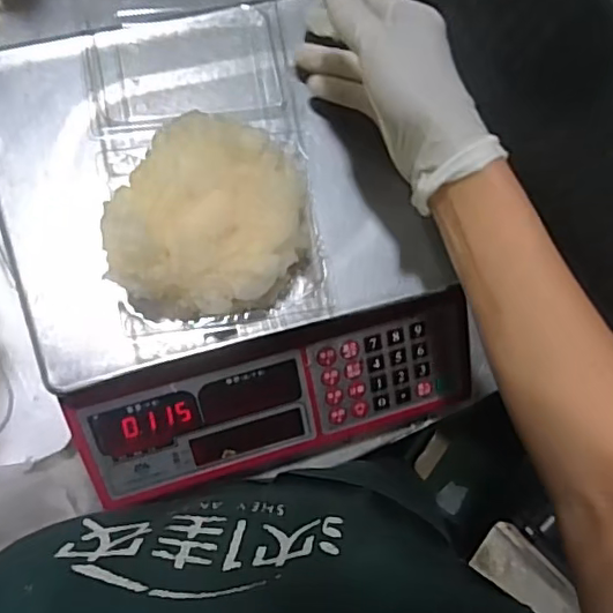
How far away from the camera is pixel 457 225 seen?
0.361 meters

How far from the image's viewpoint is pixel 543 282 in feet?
1.131

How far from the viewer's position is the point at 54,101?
43.1 cm

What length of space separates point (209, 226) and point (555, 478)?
0.244 meters

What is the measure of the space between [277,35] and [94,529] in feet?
1.109

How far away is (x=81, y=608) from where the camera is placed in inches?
10.35

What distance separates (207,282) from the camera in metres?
0.379

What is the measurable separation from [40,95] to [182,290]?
167 mm

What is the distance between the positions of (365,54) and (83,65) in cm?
19.2

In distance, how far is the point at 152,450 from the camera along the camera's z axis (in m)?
0.454

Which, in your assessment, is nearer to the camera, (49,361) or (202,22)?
(49,361)

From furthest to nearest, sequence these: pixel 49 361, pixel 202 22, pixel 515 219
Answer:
pixel 202 22
pixel 49 361
pixel 515 219

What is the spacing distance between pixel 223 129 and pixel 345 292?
13.3cm

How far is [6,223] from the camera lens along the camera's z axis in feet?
1.365

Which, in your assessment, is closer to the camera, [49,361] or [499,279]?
[499,279]

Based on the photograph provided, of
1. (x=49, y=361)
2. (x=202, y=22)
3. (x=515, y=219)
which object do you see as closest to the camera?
(x=515, y=219)

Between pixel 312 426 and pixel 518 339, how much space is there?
0.186 m

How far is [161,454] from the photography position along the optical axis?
456mm

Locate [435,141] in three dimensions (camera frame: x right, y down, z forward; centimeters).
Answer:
(6.7, -8.2, 34.6)

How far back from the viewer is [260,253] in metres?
0.387

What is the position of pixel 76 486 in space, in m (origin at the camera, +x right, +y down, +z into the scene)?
(-0.182, 0.146, 0.497)

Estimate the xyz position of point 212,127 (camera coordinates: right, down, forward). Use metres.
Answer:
(-0.051, -0.095, 0.369)
